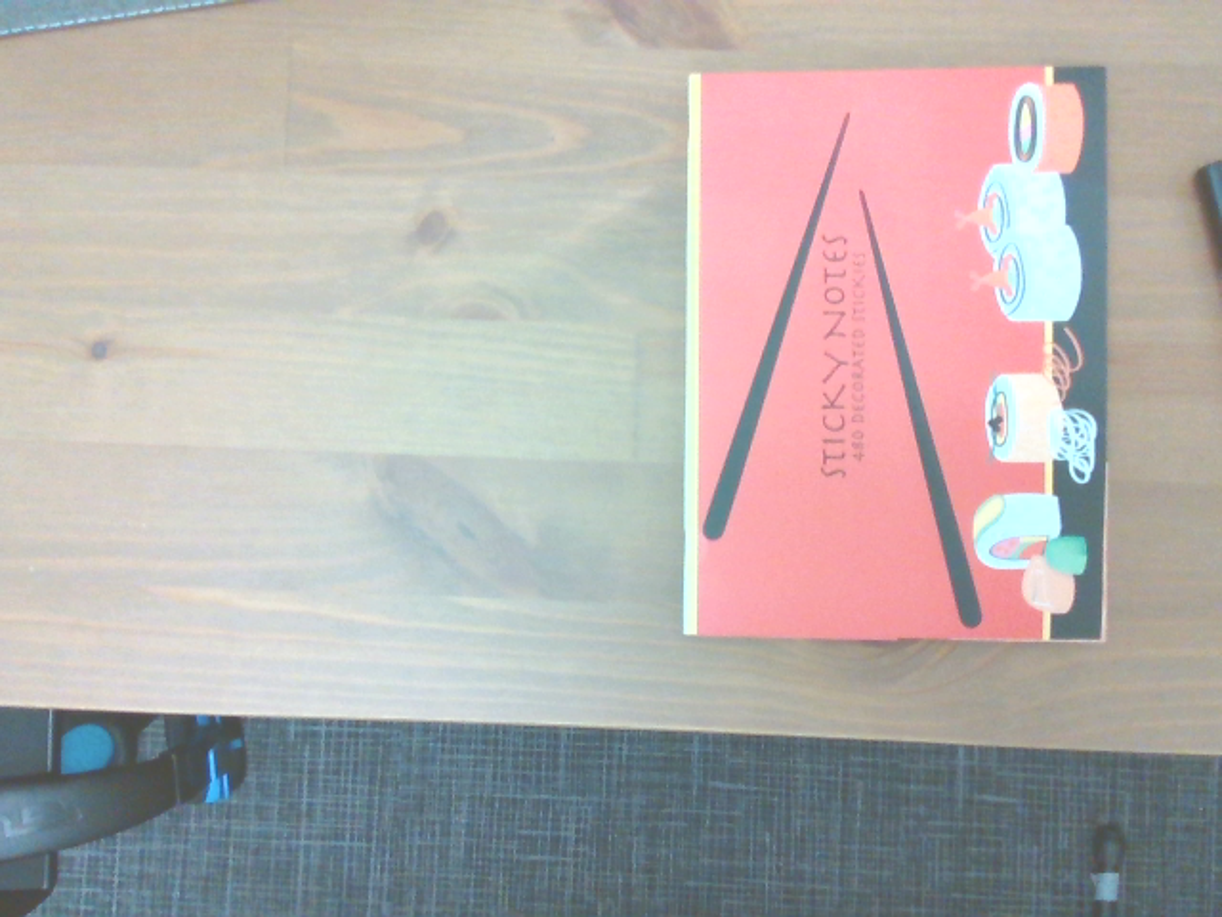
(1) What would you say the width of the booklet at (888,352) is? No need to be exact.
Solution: It measures about 5 inches.
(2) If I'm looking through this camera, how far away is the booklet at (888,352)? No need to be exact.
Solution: Approximately 14 inches.
